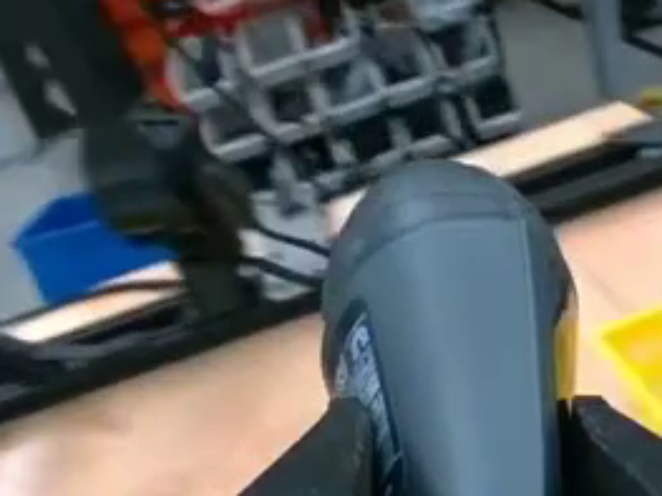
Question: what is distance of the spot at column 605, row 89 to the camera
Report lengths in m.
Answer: 2.510m

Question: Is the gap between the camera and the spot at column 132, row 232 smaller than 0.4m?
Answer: nope

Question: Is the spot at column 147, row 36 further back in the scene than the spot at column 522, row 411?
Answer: yep

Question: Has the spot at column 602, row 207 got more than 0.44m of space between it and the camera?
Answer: yep

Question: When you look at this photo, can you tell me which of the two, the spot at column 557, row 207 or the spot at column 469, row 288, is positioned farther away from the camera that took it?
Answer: the spot at column 557, row 207

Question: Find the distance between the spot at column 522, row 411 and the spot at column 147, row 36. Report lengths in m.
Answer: 2.346m

